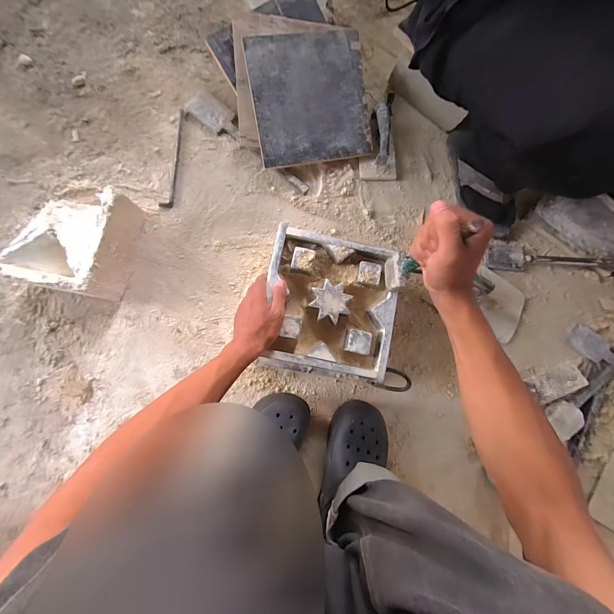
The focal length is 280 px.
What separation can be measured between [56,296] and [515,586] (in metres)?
0.790

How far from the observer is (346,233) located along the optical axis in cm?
64.4

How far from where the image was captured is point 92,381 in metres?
0.559

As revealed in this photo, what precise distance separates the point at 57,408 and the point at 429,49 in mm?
952

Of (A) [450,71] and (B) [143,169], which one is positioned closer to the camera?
(A) [450,71]

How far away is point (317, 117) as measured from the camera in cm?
61.2

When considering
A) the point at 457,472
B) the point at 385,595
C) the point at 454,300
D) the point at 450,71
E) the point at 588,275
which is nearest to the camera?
the point at 385,595

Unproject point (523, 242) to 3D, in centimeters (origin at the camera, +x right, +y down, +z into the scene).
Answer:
(51.4, -15.4, 67.2)

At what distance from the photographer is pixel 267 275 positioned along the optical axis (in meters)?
0.485

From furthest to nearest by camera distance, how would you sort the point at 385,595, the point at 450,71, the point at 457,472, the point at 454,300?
the point at 457,472, the point at 450,71, the point at 454,300, the point at 385,595

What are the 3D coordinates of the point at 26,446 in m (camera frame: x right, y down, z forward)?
(-0.534, 0.266, 0.538)

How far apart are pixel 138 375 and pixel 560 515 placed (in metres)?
0.649

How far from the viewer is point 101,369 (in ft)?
1.847

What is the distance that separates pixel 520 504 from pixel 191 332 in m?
0.562

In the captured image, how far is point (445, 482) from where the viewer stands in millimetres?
606

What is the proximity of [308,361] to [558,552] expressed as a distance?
1.096 feet

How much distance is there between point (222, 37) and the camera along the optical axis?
1.939 feet

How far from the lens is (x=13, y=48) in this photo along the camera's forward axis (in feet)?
2.090

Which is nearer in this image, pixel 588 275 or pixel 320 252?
pixel 320 252

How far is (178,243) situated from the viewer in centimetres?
60.5

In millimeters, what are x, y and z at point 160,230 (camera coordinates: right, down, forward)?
(-315, -164, 607)

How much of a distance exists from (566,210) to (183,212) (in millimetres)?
857
